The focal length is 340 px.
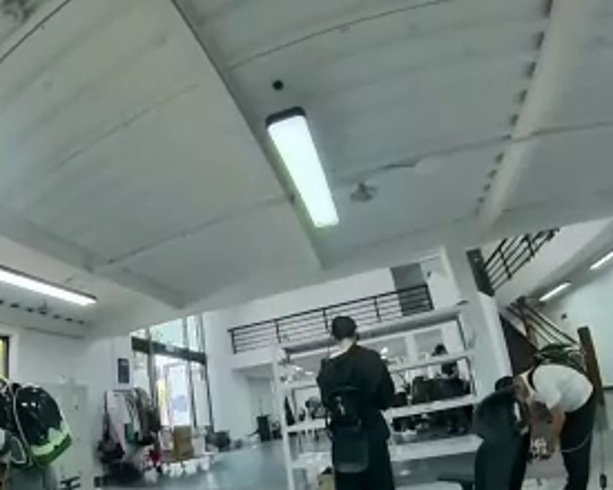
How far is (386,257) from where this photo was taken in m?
3.824

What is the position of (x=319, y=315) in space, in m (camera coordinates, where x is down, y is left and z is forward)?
(1.475, -0.311, 7.121)

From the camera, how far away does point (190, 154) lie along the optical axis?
82.70 inches

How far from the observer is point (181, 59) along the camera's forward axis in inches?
60.17

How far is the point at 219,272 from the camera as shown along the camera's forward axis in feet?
12.113

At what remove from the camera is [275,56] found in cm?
167.9

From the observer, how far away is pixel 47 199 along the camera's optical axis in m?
1.974

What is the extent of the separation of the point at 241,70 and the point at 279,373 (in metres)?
2.540

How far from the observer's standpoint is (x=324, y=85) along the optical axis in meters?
1.914

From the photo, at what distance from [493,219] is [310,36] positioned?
2.699 meters

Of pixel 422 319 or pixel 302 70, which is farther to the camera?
pixel 422 319

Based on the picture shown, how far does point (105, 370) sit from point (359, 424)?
434.0 cm

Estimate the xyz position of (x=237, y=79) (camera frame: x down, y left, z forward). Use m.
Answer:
(-0.885, 0.329, 1.733)

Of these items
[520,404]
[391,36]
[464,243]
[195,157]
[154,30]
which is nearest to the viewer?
[520,404]

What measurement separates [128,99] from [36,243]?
57.50 inches

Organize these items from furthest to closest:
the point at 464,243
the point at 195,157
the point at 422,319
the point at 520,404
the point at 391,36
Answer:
the point at 464,243 > the point at 422,319 > the point at 195,157 > the point at 391,36 > the point at 520,404

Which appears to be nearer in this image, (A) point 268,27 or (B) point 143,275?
(A) point 268,27

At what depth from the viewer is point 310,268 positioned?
3.969 meters

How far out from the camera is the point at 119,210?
2.341 metres

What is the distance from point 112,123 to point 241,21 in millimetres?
879

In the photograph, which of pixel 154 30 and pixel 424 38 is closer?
pixel 154 30

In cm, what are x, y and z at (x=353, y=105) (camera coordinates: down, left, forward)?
(-84.7, -29.6, 209.2)

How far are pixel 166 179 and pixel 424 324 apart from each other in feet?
8.854
